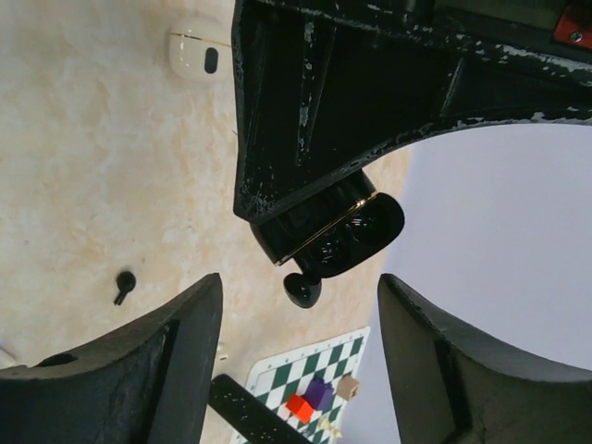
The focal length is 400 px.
For a 4 cm opening, is the black earbud at (301,284) narrow enough? (Y/N)
=> Y
What distance is the black earbud at (301,284) from the camera at in centimeters? Tell me briefly.
=> The camera is 16 cm from the black earbud at (301,284).
